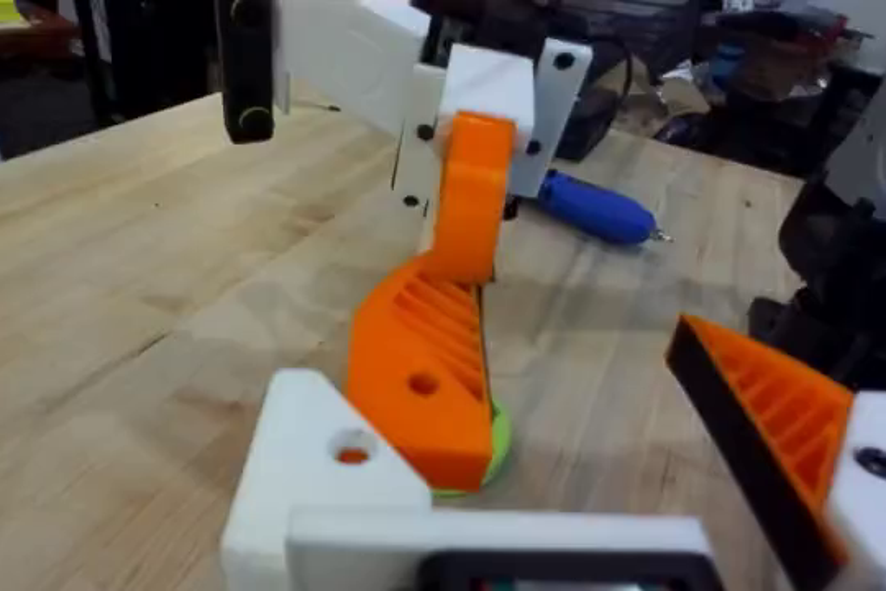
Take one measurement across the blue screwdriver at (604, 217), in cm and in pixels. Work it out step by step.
Physical size ≈ 4.5 cm
Edge pixels: (597, 235), (615, 193)
Size in pixels = √((615 - 597)² + (235 - 193)²) = 46 px
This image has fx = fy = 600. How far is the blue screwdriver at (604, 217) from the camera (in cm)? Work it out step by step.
Distance from the camera = focal length · physical size / size in pixels = 600 · 4.5 / 46 = 58.7 cm
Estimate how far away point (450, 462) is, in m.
0.141
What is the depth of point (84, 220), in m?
0.521
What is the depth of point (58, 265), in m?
0.466
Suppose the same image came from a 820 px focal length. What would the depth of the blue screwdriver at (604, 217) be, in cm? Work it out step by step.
Distance from the camera = focal length · physical size / size in pixels = 820 · 4.5 / 46 = 80.2 cm
